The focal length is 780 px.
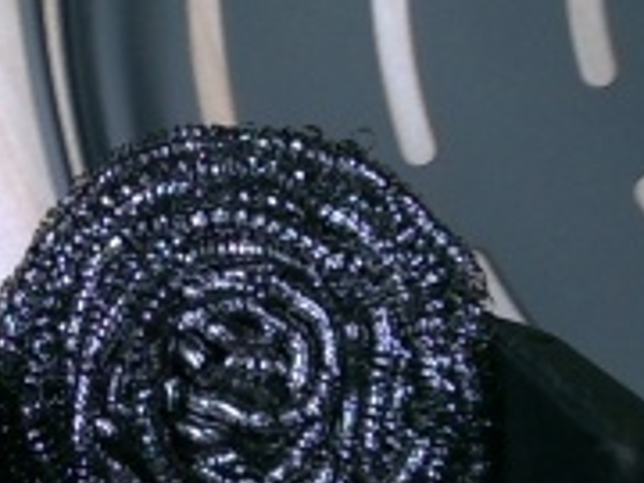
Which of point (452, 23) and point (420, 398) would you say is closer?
point (420, 398)

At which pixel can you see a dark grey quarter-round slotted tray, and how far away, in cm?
[545,91], 18.4 cm

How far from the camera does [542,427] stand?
0.253 feet

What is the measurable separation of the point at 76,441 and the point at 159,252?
1.9cm

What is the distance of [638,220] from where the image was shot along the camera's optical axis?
184 mm

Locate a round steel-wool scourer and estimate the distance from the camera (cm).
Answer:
[245, 381], 6.8 cm

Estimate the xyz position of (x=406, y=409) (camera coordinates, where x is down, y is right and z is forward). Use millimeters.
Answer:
(15, 7, 71)

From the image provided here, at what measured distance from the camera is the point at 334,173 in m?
0.075

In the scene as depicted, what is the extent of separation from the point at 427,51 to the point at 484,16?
0.014 metres

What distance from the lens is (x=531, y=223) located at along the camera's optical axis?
18.2 centimetres

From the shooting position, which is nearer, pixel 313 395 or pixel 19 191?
pixel 313 395

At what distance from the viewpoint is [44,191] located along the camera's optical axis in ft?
0.562

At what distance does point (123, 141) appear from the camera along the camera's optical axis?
0.170 m

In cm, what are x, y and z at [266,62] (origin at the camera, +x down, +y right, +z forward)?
(-3.9, -1.3, 17.7)

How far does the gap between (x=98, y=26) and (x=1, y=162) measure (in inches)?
1.48

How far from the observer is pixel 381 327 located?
0.235ft

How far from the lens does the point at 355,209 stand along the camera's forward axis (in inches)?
2.91

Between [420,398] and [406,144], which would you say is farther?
[406,144]

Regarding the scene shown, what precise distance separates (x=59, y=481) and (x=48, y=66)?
128mm
